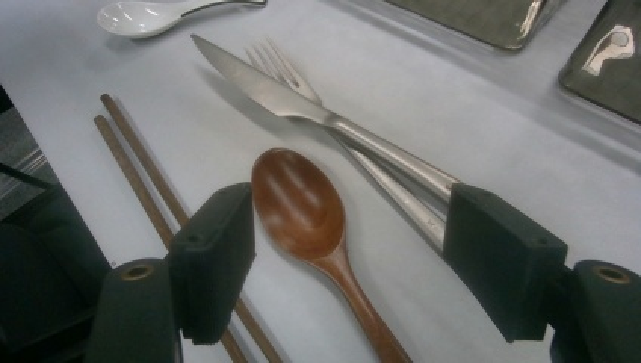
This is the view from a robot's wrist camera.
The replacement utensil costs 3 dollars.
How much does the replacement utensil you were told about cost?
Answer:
3 dollars
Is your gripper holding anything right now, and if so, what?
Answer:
Nothing, it looks empty
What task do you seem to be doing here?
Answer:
Picking up or sorting utensils
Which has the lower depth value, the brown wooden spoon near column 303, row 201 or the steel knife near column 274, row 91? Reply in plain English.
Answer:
When the brown wooden spoon near column 303, row 201 and the steel knife near column 274, row 91 are compared by distance to the camera, the closer is the brown wooden spoon.
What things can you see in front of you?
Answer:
I can see a wooden spoon, a white spoon, a knife, a fork, a pair of chopsticks and parts of two dark, shiny dishes on a white surface.
